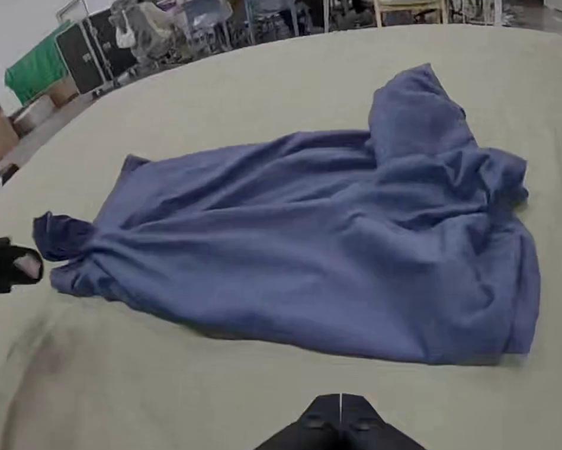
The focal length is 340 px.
(1) 30 inches: is point (x=374, y=164) farther than that from the camera?
Solution: No.
(2) How far is point (x=471, y=41) located from point (x=374, y=164) in inches? A rough figure will do.
Solution: 25 inches.
(3) point (x=260, y=207) further than 7.4 inches from cam
Solution: Yes.
(4) distance camera point (x=177, y=133)
Use inches. A rough figure will do.
Solution: 25 inches.
(5) Checking: how far is point (x=536, y=21) from my camera right now in inches? A rough figure will do.
Solution: 119 inches.
(6) checking depth order, point (x=471, y=41) or point (x=247, y=296) nearer the camera?
Solution: Point (x=247, y=296).
(7) Give me the range from the camera to point (x=92, y=411). Use inches. A rough figure will do.
Solution: 10 inches.
